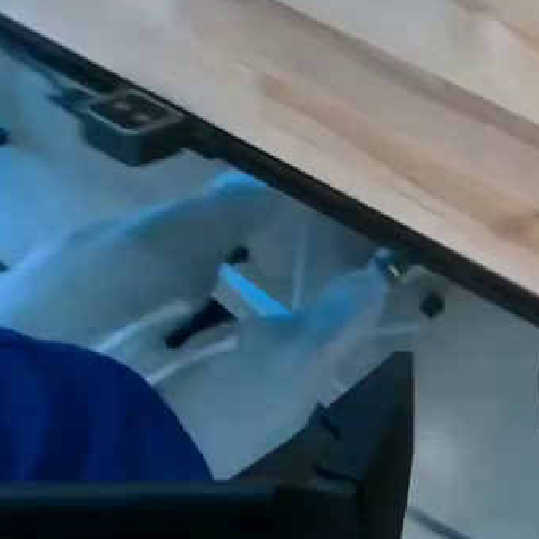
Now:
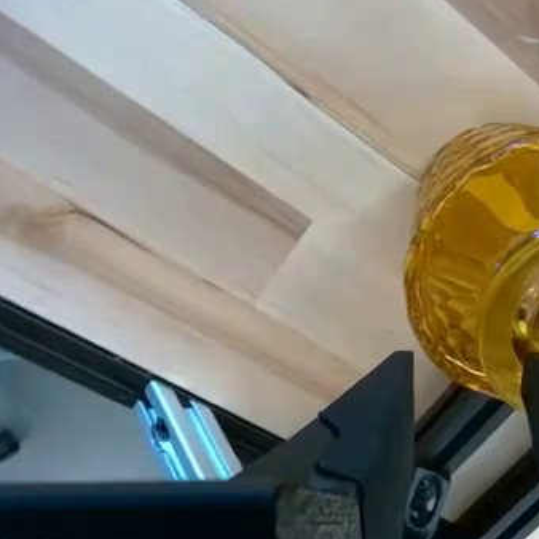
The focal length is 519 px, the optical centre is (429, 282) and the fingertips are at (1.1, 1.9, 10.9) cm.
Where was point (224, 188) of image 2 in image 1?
out of view
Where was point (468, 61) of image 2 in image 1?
out of view
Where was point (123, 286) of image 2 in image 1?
out of view
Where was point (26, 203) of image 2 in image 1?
[511, 215]
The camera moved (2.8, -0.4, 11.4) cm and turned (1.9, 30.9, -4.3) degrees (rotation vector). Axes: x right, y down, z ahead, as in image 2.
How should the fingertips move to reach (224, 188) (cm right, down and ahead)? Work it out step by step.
In image 1: out of view, so can't triangulate
Depth ≈ 18.6 cm
Right of the camera = (x − centre x) × depth / focal length = (224 − 429) × 18.6 / 519 = -7.3 cm
Down from the camera = (y − centre y) × depth / focal length = (188 − 282) × 18.6 / 519 = -3.4 cm
From the fingertips = (right, down, depth) − fingertips = (-7.3, -3.4, 18.6) − (1.1, 1.9, 10.9) = (-8.4, -5.3, 7.7) cm
Between the fingers? no
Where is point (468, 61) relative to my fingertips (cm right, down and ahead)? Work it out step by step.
In image 1: out of view, so can't triangulate
Depth ≈ 17.6 cm
Right of the camera = (x − centre x) × depth / focal length = (468 − 429) × 17.6 / 519 = 1.3 cm
Down from the camera = (y − centre y) × depth / focal length = (61 − 282) × 17.6 / 519 = -7.5 cm
From the fingertips = (right, down, depth) − fingertips = (1.3, -7.5, 17.6) − (1.1, 1.9, 10.9) = (0.2, -9.4, 6.7) cm
Between the fingers? no
